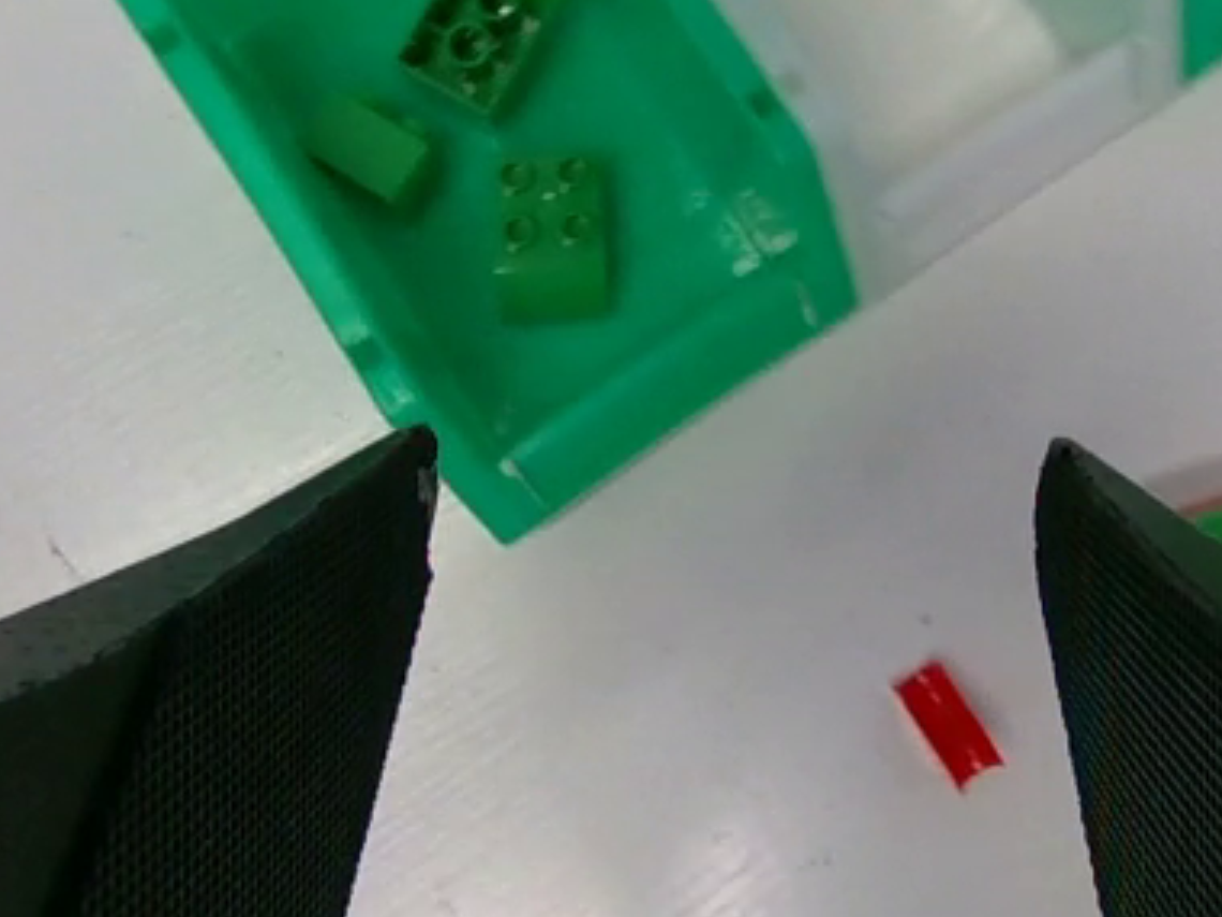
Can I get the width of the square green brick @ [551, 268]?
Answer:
About 3.1 centimetres across.
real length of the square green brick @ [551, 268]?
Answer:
I'd guess 4.7 centimetres.
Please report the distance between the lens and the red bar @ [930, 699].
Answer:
I'd estimate 37.0 centimetres.
